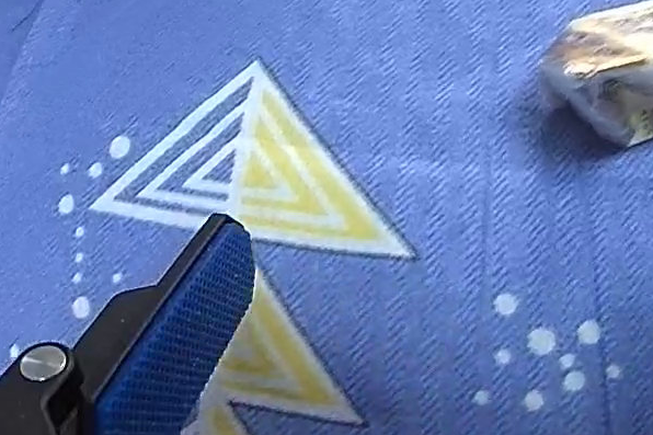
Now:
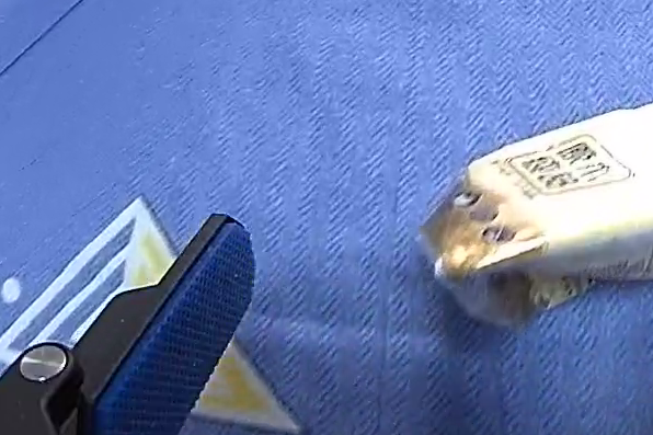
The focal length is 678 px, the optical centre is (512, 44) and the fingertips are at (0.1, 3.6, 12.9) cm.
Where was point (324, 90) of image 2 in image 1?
out of view
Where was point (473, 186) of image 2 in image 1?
[577, 31]
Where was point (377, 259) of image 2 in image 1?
[481, 107]
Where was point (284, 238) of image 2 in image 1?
[397, 91]
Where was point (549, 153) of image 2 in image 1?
[632, 16]
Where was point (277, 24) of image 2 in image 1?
out of view
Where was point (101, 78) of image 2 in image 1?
out of view
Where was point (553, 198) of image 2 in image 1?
[643, 36]
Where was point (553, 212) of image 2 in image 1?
[646, 43]
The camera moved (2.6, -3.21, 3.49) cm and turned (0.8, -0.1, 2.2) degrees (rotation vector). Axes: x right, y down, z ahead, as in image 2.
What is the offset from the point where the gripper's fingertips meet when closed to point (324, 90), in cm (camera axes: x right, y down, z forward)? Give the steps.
In image 1: out of view, so can't triangulate
Depth by eye ≈ 19.0 cm
Right of the camera = (x - centre x) * depth / focal length = (324 - 512) * 19.0 / 678 = -5.3 cm
Down from the camera = (y - centre y) * depth / focal length = (90 - 44) * 19.0 / 678 = 1.3 cm
From the fingertips = (right, down, depth) - fingertips = (-5.3, 1.3, 19.0) - (0.1, 3.6, 12.9) = (-5.4, -2.3, 6.1) cm
Would closing now pinch that exact spot? no
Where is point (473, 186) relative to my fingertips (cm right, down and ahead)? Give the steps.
In image 1: (577, 31)
Lens distortion: small
With the camera's turn undone = (577, 31) rotated by (-0.8, 0.1, -2.2) degrees = (578, 38)
Parallax in y = 38 - 186 = -148 px
Pixels from centre = 38 - 44 = -6 px
Depth = (focal length * move down - pixels from centre * move ahead) / parallax = (678 * (-3.21) - (-6) * 3.49) / (-148) = (-2176.38 - (-20.94)) / (-148) = -2155.44 / (-148) = 14.6 cm
Right of the camera = (x - centre x) * depth / focal length = (473 - 512) * 14.6 / 678 = -0.8 cm
Down from the camera = (y - centre y) * depth / focal length = (186 - 44) * 14.6 / 678 = 3.1 cm
From the fingertips = (right, down, depth) - fingertips = (-0.8, 3.1, 14.6) - (0.1, 3.6, 12.9) = (-0.9, -0.5, 1.7) cm
Would closing now pinch that exact spot? no
